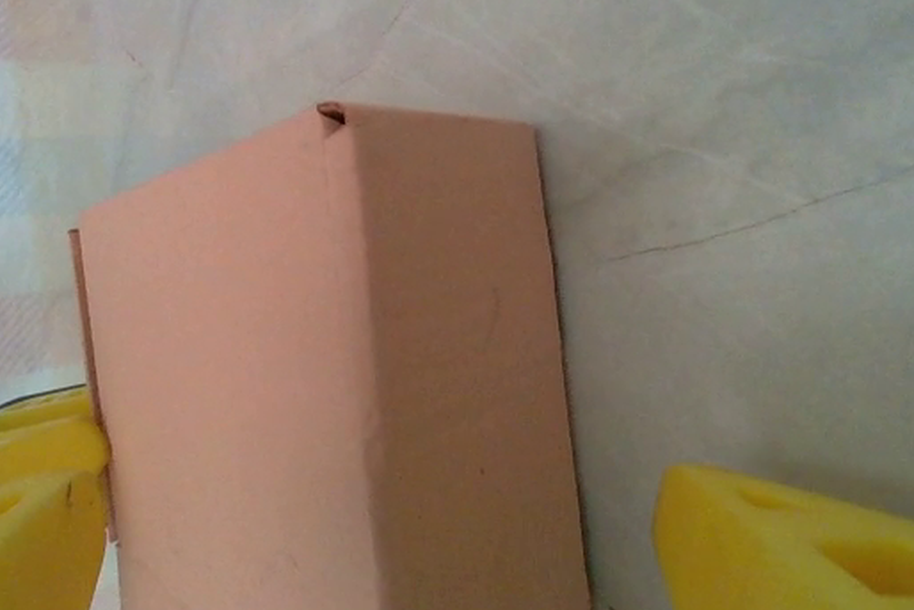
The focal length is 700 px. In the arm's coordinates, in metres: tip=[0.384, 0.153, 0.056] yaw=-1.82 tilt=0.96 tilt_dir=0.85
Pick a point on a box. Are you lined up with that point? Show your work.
Box: pixel (328, 354)
Going straight down, the gripper lands at: (414, 490)
Gap right in the image ≈ -0.012 m
Gap up in the image ≈ 0.019 m
Image right, in the arm's axes = (cos(yaw), sin(yaw)) = (cos(-1.82), sin(-1.82)) = (-0.247, -0.969)
Image up, in the arm's axes = (-sin(yaw), cos(yaw)) = (0.969, -0.247)
Move = gap right × image right + gap up × image up = -0.012 × (-0.247, -0.969) + 0.019 × (0.969, -0.247) = (0.021, 0.007) m
New position = tip + move = (0.384, 0.153) + (0.021, 0.007) = (0.405, 0.160) m
Length of the move = √(0.021² + 0.007²) = 0.022 m
Lined up (within 0.02 m)? 0.022 ≥ 0.02, so no
